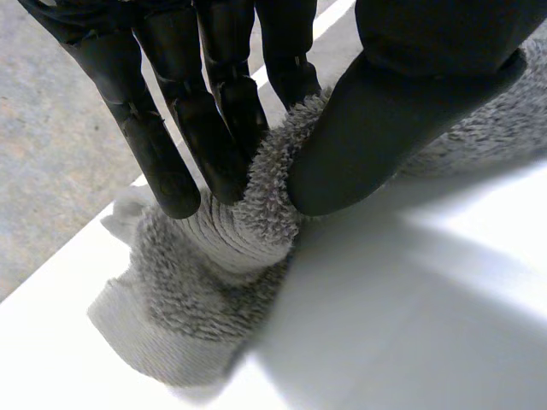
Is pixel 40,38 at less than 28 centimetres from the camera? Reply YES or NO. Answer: NO
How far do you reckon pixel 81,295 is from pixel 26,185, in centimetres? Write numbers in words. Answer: twenty-four centimetres
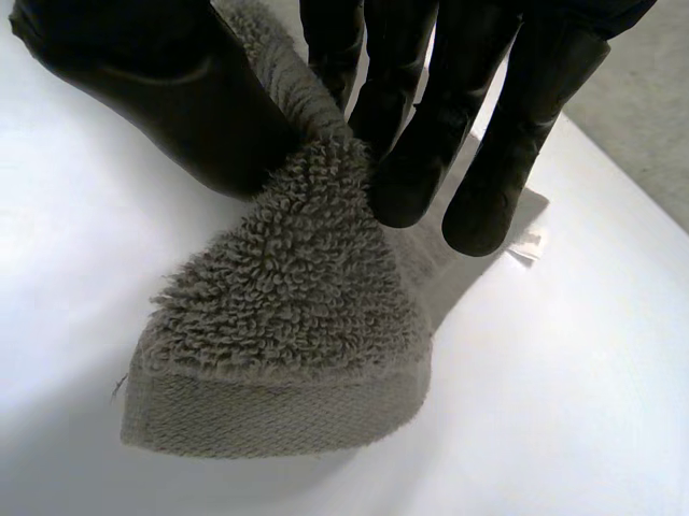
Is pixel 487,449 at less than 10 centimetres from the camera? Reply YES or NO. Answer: NO
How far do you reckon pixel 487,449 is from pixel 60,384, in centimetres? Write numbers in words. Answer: nineteen centimetres
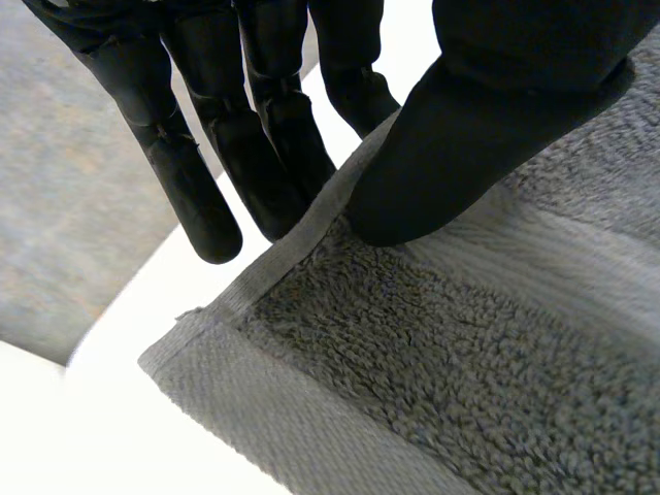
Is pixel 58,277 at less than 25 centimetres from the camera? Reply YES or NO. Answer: NO
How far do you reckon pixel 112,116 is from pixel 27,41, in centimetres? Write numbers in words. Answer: eleven centimetres
